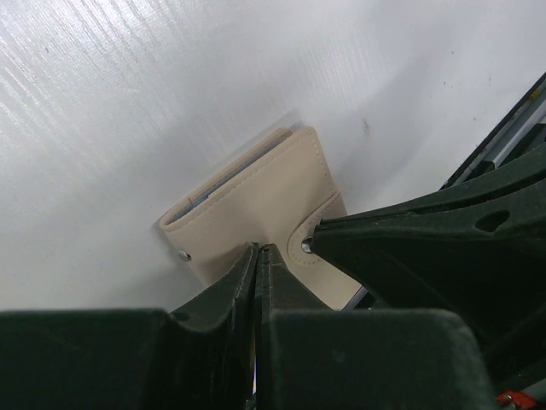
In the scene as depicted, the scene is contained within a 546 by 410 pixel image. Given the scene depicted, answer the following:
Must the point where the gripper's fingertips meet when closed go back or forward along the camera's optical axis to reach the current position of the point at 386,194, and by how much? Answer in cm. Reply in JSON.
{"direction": "forward", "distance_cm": 6.7}

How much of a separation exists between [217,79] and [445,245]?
0.347 feet

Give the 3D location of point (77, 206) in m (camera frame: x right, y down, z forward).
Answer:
(-0.070, -0.001, 0.118)

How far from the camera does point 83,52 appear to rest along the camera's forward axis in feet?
0.356

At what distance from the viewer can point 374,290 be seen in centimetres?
14.9

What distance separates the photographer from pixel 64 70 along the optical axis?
0.107 m

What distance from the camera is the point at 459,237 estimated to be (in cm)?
10.3

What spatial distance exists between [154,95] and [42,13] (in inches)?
1.53

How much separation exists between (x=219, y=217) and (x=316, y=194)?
5.1 cm

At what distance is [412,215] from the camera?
12.9 cm

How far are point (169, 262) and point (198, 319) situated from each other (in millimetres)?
80

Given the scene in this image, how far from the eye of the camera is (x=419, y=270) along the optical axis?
0.126m

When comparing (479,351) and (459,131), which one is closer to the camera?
(479,351)

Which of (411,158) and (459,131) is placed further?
(459,131)

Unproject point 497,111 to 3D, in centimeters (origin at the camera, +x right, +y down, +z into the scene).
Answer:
(18.5, -8.1, 27.5)

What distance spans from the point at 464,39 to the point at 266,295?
234 millimetres

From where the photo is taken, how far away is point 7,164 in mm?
104

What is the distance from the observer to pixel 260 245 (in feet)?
0.501

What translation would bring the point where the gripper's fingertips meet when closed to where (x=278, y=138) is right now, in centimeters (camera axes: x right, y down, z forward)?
(0.8, -5.2, 0.9)

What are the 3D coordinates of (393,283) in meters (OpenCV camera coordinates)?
(0.049, 0.031, 0.138)

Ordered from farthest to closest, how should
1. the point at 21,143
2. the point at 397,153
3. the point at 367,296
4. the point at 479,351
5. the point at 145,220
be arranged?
the point at 367,296
the point at 397,153
the point at 145,220
the point at 21,143
the point at 479,351

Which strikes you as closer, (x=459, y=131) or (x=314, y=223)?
(x=314, y=223)

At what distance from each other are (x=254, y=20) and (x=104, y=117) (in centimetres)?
7.3

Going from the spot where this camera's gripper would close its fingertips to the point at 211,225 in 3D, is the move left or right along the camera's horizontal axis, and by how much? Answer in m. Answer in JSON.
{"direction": "left", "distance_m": 0.020}

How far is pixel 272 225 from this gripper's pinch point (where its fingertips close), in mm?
13

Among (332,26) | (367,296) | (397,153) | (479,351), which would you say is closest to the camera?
(479,351)

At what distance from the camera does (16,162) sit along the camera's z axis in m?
0.105
